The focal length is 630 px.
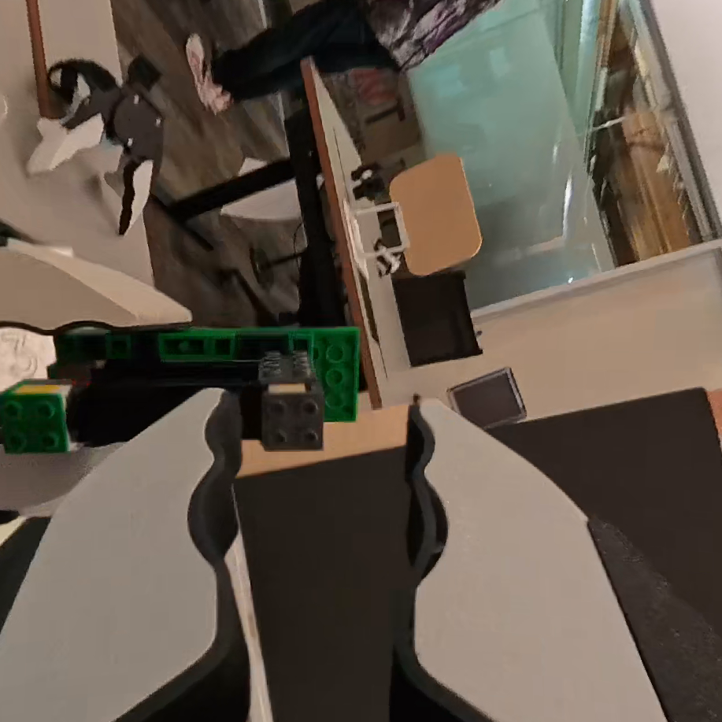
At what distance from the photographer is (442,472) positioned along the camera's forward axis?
10.2 cm

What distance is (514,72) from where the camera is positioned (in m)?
4.558

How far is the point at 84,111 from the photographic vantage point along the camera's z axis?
65.6 cm

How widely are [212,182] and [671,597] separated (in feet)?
10.766

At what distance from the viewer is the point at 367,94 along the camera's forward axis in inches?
197.75

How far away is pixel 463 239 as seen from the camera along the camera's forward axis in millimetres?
2026

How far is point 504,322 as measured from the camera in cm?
413.6

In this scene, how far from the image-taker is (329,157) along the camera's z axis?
205.7 centimetres

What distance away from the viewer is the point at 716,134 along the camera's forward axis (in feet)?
13.189

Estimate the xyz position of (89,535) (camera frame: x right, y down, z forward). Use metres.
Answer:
(-0.038, 0.025, 0.084)

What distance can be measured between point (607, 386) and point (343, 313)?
2.430 m

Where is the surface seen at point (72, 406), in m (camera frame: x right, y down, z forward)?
(-0.077, 0.013, 0.163)

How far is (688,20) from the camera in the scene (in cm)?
422.3

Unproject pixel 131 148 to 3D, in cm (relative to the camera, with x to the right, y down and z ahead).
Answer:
(-25.1, -22.4, 71.6)
